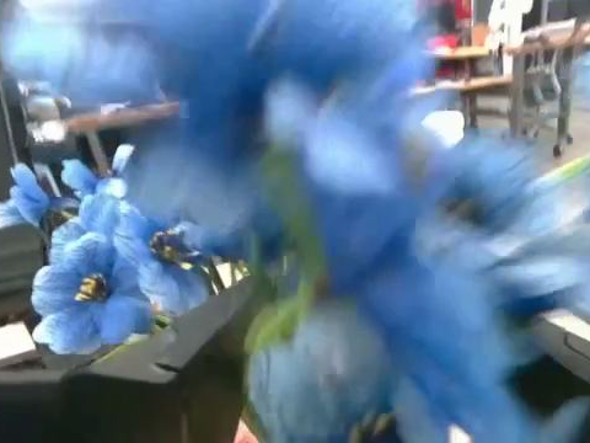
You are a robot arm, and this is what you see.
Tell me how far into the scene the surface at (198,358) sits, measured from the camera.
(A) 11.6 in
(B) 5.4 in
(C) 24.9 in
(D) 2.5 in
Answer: (D)
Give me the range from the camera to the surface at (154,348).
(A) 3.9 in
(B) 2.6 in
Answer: (B)
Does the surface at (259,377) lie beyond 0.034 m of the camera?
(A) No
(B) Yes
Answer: (B)
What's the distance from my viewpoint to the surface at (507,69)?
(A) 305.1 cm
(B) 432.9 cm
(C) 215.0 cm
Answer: (A)
